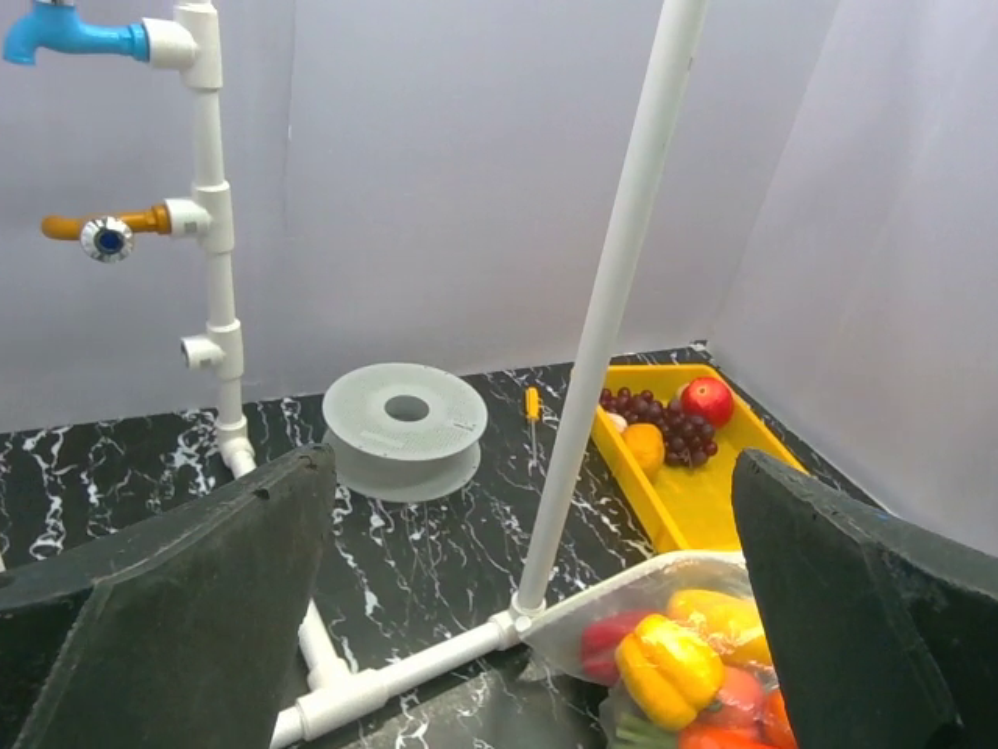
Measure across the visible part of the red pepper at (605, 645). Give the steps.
Physical size ≈ 6.7 cm
Endpoints: (587, 679), (625, 612)
Size in pixels = √((625 - 587)² + (679 - 612)²) = 77 px
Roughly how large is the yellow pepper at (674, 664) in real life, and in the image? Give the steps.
Physical size ≈ 7.4 cm
Endpoints: (636, 703), (701, 638)
Size in pixels = √((701 - 636)² + (703 - 638)²) = 92 px
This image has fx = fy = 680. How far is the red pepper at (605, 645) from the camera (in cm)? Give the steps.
Depth = focal length · physical size / size in pixels = 680 · 6.7 / 77 = 59.2 cm
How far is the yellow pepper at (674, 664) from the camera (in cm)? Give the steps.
Depth = focal length · physical size / size in pixels = 680 · 7.4 / 92 = 54.7 cm
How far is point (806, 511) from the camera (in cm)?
11.0
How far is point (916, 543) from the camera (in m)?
0.09
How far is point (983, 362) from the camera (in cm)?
87.6
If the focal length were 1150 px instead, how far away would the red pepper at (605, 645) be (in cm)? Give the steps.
Depth = focal length · physical size / size in pixels = 1150 · 6.7 / 77 = 100.1 cm
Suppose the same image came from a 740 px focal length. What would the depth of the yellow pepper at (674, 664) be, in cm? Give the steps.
Depth = focal length · physical size / size in pixels = 740 · 7.4 / 92 = 59.5 cm
